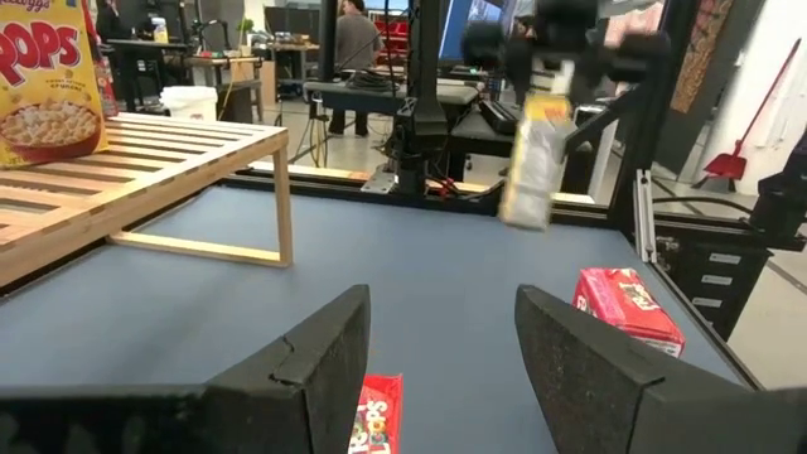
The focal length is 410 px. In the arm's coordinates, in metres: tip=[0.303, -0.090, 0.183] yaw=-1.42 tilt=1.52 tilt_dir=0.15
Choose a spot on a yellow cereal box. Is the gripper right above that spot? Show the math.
Yellow cereal box: pixel (52, 114)
Where the gripper would land: below the image
Error right in the image ~ -0.258 m
Error up in the image ~ 0.192 m
Image right, in the arm's axes = (cos(yaw), sin(yaw)) = (cos(-1.42), sin(-1.42)) = (0.150, -0.989)
Image up, in the arm's axes = (-sin(yaw), cos(yaw)) = (0.989, 0.150)
Move = error right * image right + error up * image up = -0.258 * (0.150, -0.989) + 0.192 * (0.989, 0.150) = (0.151, 0.284) m
New position = tip + move = (0.303, -0.090) + (0.151, 0.284) = (0.454, 0.194) m
Length of the move = sqrt(0.151**2 + 0.284**2) = 0.322 m
Lined up (within 0.02 m)? 0.322 >= 0.02, so no
